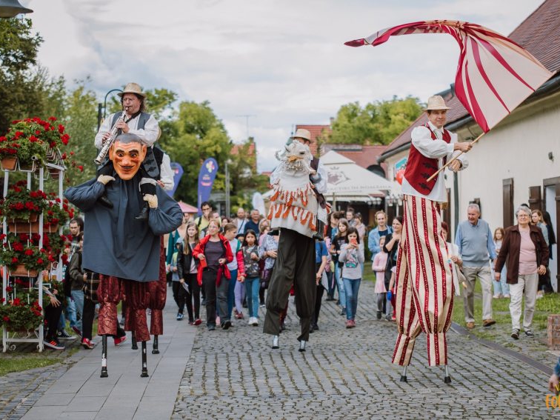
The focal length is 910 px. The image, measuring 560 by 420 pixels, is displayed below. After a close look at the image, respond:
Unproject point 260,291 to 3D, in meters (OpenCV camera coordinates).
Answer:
(-0.38, 1.56, 17.57)

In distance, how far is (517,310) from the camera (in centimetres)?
1260

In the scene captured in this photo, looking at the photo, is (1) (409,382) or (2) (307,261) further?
(2) (307,261)

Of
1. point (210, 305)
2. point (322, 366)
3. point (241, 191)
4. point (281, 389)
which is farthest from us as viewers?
point (241, 191)

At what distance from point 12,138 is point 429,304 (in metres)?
5.49

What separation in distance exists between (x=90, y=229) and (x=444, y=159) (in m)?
3.50

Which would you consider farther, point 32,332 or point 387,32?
point 32,332

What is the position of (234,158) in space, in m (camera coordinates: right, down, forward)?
(-3.88, -4.36, 77.99)

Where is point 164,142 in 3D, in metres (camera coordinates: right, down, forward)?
(-9.04, -5.26, 71.44)

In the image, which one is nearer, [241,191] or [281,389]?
[281,389]

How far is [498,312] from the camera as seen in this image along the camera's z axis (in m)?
16.2

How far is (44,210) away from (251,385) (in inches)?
163

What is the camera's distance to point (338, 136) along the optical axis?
262ft

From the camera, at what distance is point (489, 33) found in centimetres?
868

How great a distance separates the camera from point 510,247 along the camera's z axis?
1324 centimetres

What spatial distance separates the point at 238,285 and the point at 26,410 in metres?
8.77

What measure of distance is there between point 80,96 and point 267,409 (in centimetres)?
5255

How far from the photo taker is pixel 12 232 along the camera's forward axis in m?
11.2

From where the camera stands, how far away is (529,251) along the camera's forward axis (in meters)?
13.0

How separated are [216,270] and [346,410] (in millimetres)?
7469

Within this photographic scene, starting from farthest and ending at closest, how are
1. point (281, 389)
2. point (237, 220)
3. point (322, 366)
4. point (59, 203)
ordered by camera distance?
1. point (237, 220)
2. point (59, 203)
3. point (322, 366)
4. point (281, 389)

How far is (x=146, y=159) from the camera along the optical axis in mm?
9057

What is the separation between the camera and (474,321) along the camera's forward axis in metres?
14.0
